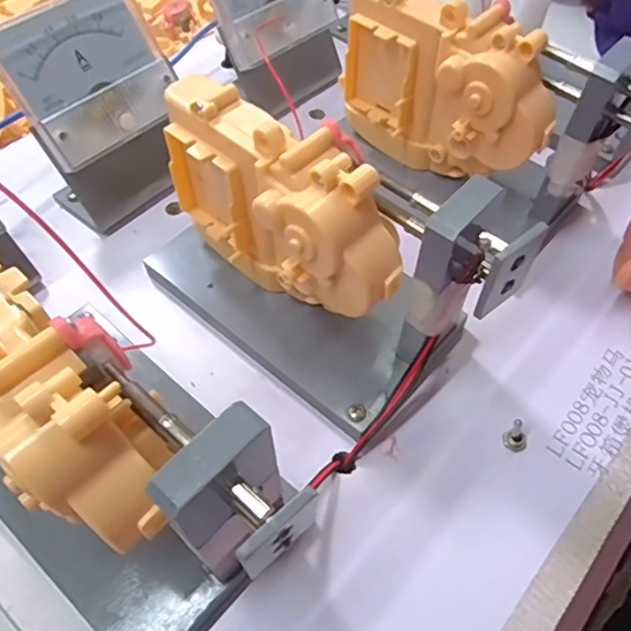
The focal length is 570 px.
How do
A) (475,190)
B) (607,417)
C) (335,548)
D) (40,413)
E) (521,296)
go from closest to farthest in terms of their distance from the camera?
(40,413), (475,190), (335,548), (607,417), (521,296)

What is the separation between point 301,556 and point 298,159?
12.7 cm

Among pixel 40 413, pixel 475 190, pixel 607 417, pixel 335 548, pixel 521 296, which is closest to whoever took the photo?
pixel 40 413

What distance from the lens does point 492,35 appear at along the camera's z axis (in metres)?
0.214

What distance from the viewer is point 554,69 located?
0.224 meters

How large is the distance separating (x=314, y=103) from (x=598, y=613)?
0.956 feet

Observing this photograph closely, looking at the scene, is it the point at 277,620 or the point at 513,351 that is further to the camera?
the point at 513,351

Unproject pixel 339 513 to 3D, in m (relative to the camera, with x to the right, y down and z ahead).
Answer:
(0.008, 0.068, 0.194)

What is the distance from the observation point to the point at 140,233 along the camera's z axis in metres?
0.269

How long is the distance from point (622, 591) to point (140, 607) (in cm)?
21.5

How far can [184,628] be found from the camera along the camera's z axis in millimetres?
166

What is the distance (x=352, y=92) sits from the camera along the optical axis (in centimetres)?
27.5

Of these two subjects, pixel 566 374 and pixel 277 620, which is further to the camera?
pixel 566 374

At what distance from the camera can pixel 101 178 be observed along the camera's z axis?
0.258 m

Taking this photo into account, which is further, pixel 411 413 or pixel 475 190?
pixel 411 413

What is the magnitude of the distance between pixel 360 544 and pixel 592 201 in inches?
7.97

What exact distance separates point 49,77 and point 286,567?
20.8cm

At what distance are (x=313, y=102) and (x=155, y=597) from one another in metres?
0.257

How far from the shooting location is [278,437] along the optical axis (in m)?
0.212

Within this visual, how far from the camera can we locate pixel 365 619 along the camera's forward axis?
175 millimetres

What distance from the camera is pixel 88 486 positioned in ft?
0.439

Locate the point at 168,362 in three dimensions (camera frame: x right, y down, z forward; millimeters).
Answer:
(-58, 19, 228)

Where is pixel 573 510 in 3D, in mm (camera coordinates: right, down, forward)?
(90, 68, 194)
